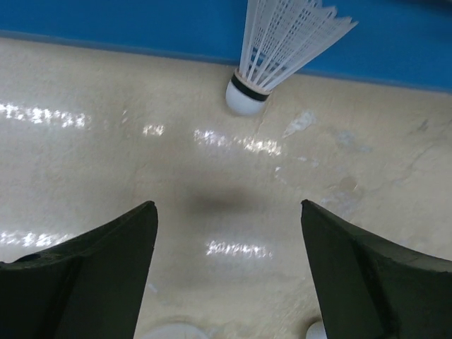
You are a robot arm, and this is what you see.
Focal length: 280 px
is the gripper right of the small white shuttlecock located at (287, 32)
no
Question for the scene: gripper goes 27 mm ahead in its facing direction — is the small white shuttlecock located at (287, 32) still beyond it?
yes
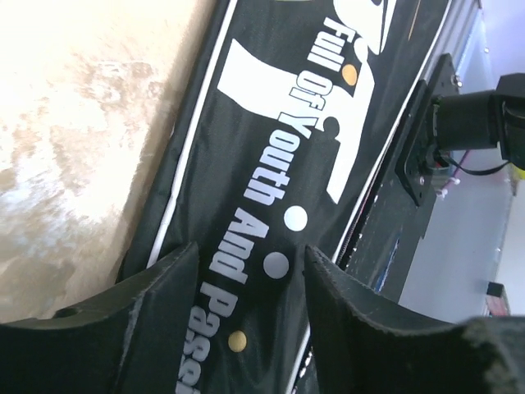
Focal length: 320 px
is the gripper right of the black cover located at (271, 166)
no
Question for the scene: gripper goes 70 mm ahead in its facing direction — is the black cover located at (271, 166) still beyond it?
no
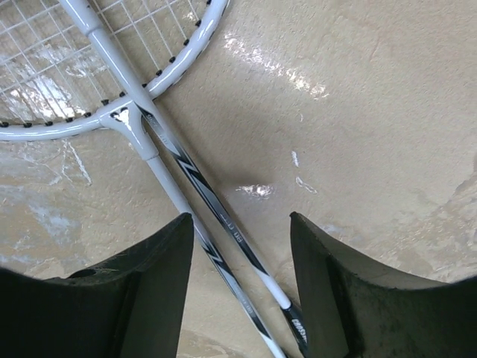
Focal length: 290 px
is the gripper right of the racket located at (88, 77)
yes
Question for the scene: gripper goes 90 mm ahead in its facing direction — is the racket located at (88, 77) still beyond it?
no
